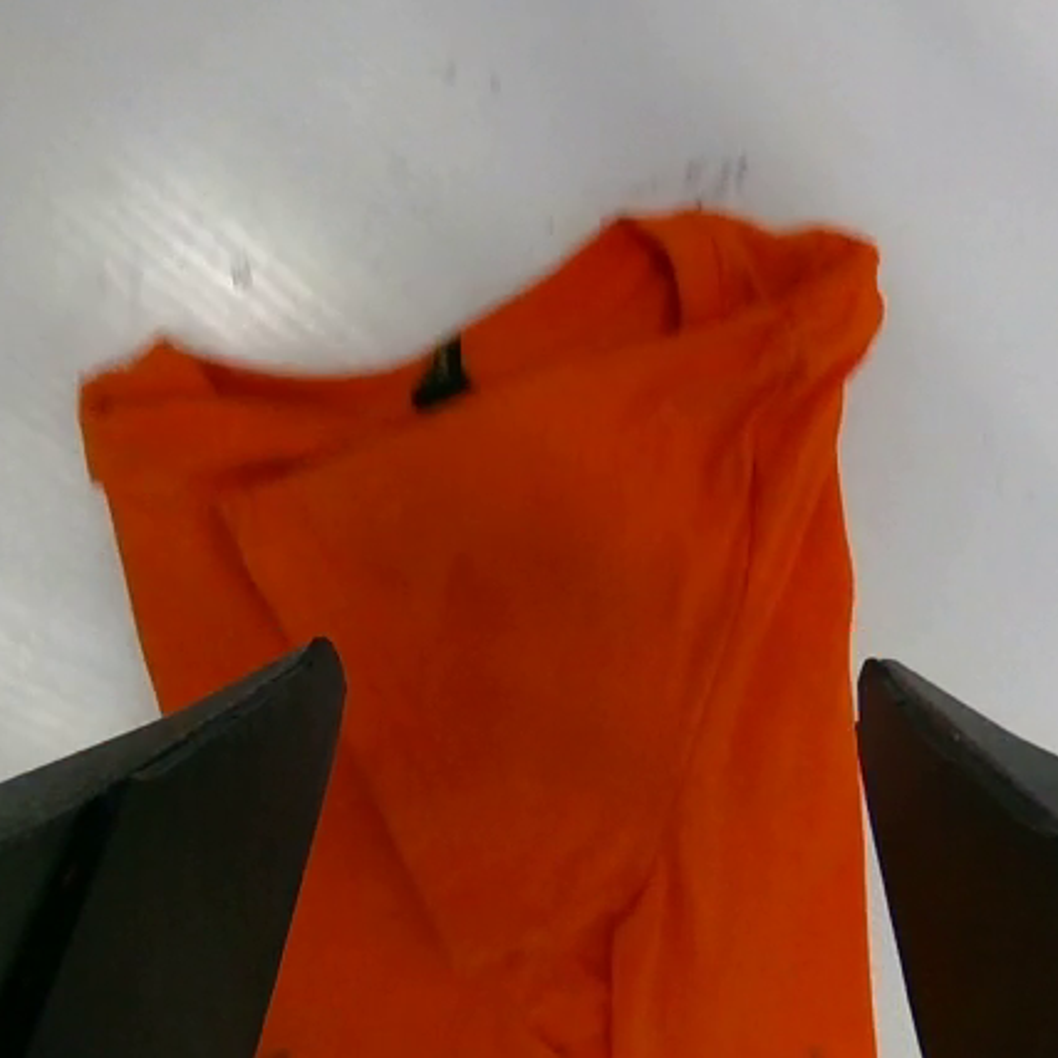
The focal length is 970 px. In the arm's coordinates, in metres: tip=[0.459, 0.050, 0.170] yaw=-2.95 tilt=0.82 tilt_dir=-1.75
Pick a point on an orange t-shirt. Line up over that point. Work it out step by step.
Orange t-shirt: at (581, 922)
Going straight down, the gripper lands at: (436, 552)
Offset right in the image ≈ 0.046 m
Offset up in the image ≈ -0.128 m
Image right, in the arm's axes = (cos(yaw), sin(yaw)) = (cos(-2.95), sin(-2.95)) = (-0.982, -0.190)
Image up, in the arm's axes = (-sin(yaw), cos(yaw)) = (0.190, -0.982)
Move = offset right · image right + offset up · image up = 0.046 · (-0.982, -0.190) + (-0.128) · (0.190, -0.982) = (-0.069, 0.117) m
Target = tip + move = (0.459, 0.050) + (-0.069, 0.117) = (0.390, 0.167) m
Distance to move = √((-0.069)² + 0.117²) = 0.136 m
Lined up already (within 0.02 m)? 0.136 ≥ 0.02, so no
